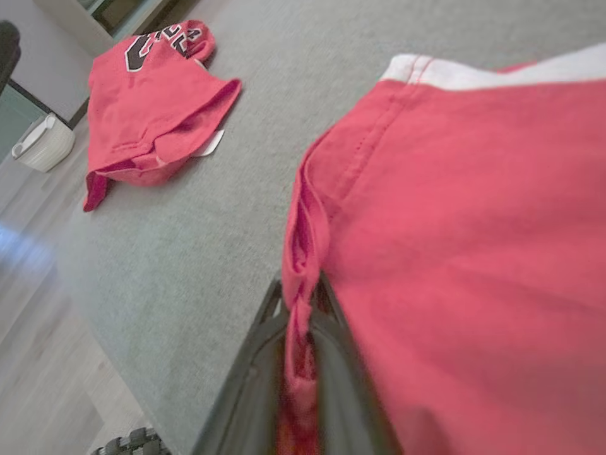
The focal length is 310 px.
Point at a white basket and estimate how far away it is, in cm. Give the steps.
Position in the image: (43, 146)
Edge pixels: (26, 164), (63, 124)
Apparent size = √((63 − 26)² + (164 − 124)²) = 54 px
Real size ≈ 30.5 cm
Depth = focal length × real size / apparent size = 310 × 30.5 / 54 = 175.1 cm
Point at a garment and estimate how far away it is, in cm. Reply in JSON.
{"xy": [158, 106], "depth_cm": 30.2}
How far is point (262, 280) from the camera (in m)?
0.182
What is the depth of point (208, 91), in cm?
29.3
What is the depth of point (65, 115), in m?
1.817
